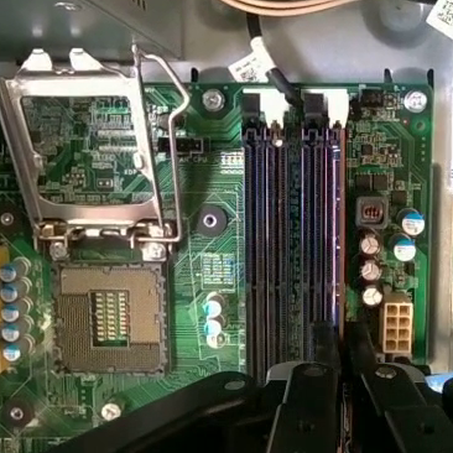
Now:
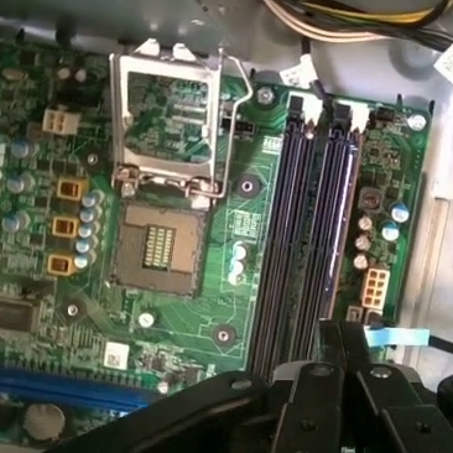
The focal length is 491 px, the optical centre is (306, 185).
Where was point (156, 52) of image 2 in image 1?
[49, 66]
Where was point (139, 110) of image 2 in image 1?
[55, 146]
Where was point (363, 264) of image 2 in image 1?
[375, 298]
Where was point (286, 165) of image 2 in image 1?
[254, 185]
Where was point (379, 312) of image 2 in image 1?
[407, 356]
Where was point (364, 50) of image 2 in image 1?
[331, 19]
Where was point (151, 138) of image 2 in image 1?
[77, 179]
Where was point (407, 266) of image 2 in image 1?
[433, 288]
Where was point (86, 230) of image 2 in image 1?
[11, 313]
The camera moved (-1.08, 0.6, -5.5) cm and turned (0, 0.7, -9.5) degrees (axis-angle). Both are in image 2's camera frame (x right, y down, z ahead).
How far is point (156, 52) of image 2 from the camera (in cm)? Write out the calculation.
In image 1: (49, 66)
Lens distortion: small
Without the rotation = (49, 66) rotated by (0, -0.7, 9.5) degrees = (65, 24)
Parallax in x = 65 - 156 = -91 px
Pixels from centre = 65 - 306 = -241 px
Depth = (focal length * move right - pixels from centre * move ahead) / parallax = (491 * (-1.08) - (-241) * (-5.5)) / (-91) = (-530.28 - 1325.5) / (-91) = -1855.78 / (-91) = 20.4 cm
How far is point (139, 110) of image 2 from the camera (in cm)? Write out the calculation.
In image 1: (55, 146)
Lens distortion: small
Without the rotation = (55, 146) rotated by (0, -0.7, 9.5) degrees = (57, 104)
Parallax in x = 57 - 139 = -82 px
Pixels from centre = 57 - 306 = -249 px
Depth = (focal length * move right - pixels from centre * move ahead) / parallax = (491 * (-1.08) - (-249) * (-5.5)) / (-82) = (-530.28 - 1369.5) / (-82) = -1899.78 / (-82) = 23.2 cm
